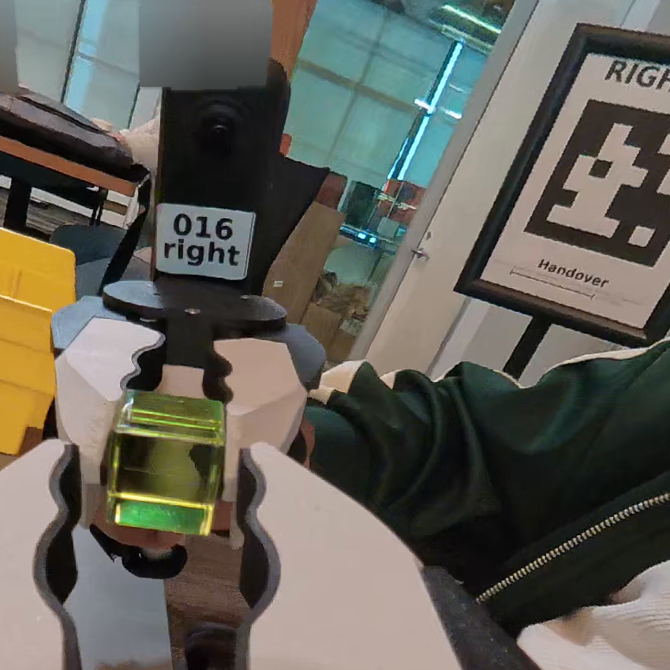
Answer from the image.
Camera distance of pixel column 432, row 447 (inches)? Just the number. 17.5
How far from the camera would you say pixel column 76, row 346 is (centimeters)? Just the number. 18.8
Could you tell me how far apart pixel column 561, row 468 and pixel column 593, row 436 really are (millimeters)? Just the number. 25
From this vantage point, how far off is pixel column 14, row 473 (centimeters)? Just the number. 10.1
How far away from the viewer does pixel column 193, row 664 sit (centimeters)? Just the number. 33.5
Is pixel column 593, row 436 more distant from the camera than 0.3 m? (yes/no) yes
